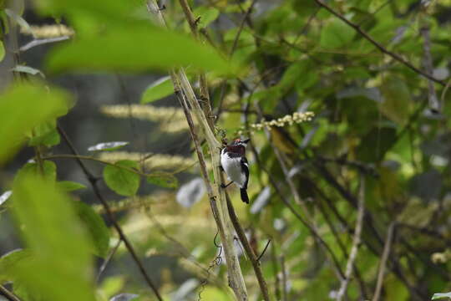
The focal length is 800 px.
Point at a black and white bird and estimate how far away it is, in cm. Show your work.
Position in the image: (236, 165)
Edges: (233, 141), (244, 201)
Span in pixels = √((244 − 233)² + (201 − 141)²) = 61 px
Physical span ≈ 8.3 cm
Depth = focal length × physical span / span in pixels = 800 × 8.3 / 61 = 108.9 cm
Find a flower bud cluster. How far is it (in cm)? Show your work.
Position in the image: (285, 120)
Edges: (250, 127), (314, 114)
Span in pixels = √((314 − 250)² + (127 − 114)²) = 65 px
Physical span ≈ 9.3 cm
Depth = focal length × physical span / span in pixels = 800 × 9.3 / 65 = 114.5 cm
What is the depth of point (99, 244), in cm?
122.3
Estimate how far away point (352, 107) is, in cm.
162.4
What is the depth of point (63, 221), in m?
0.576
